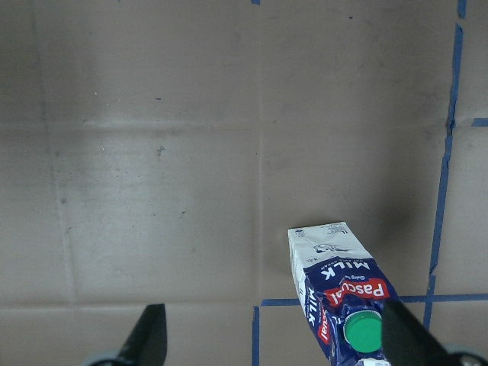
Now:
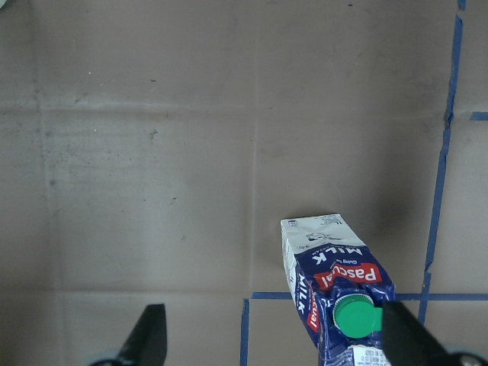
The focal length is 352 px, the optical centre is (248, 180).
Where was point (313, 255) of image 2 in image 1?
[321, 269]
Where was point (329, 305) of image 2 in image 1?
[339, 322]
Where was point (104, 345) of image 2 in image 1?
hidden
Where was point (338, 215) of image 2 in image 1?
[344, 223]
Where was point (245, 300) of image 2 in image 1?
[255, 307]
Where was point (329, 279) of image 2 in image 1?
[339, 296]
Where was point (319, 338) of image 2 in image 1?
[330, 352]
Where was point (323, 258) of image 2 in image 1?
[332, 273]
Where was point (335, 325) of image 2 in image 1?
[345, 340]
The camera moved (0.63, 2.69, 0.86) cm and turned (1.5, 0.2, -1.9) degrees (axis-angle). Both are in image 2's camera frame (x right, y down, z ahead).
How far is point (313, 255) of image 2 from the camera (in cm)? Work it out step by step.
In image 1: (321, 269)
Lens distortion: small
With the camera's turn undone = (321, 269) rotated by (-1.5, -0.2, 1.9) degrees = (317, 281)
Disparity in y = 281 - 255 = 26 px
Pixels from centre = 281 - 180 = 101 px
Depth = (focal length × move down - pixels from centre × move ahead) / disparity = (352 × 2.69 - 101 × 0.86) / 26 = (946.88 - 86.86) / 26 = 860.02 / 26 = 33.1 cm
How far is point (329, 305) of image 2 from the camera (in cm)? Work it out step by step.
In image 1: (339, 322)
Lens distortion: small
With the camera's turn undone = (339, 322) rotated by (-1.5, -0.2, 1.9) degrees = (334, 336)
Disparity in y = 336 - 305 = 31 px
Pixels from centre = 336 - 180 = 156 px
Depth = (focal length × move down - pixels from centre × move ahead) / disparity = (352 × 2.69 - 156 × 0.86) / 31 = (946.88 - 134.16) / 31 = 812.72 / 31 = 26.2 cm
